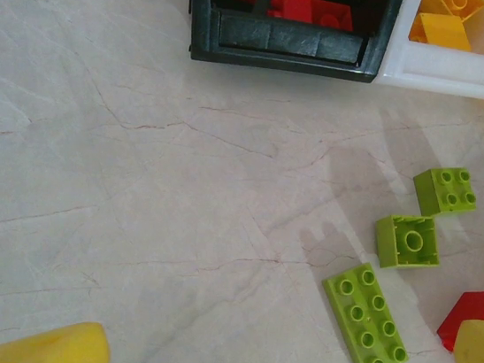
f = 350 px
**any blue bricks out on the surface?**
no, none visible

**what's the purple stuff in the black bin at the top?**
it's red, not purple; looks like toy bricks

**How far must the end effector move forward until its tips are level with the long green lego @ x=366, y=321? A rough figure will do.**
9 cm.

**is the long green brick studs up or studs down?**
studs up

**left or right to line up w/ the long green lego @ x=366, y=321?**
Right.

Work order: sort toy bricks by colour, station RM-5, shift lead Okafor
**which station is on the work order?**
RM-5

